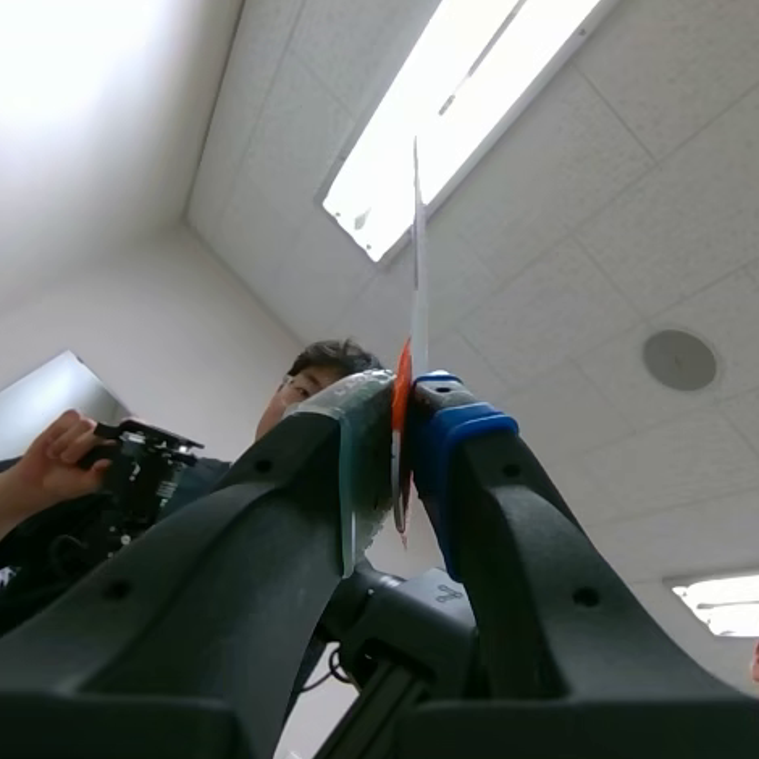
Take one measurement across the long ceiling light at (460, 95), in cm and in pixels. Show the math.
Real span: about 28.0 cm
Edges: (410, 51), (501, 131)
Span in pixels = sqrt((501 - 410)^2 + (131 - 51)^2) = 121 px
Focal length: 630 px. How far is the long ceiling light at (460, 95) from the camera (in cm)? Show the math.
Depth = focal length * real span / span in pixels = 630 * 28.0 / 121 = 145.8 cm
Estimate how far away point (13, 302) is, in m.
2.020
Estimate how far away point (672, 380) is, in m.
1.683
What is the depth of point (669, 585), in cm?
228.8
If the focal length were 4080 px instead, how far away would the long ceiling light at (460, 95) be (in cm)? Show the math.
Depth = focal length * real span / span in pixels = 4080 * 28.0 / 121 = 944.1 cm
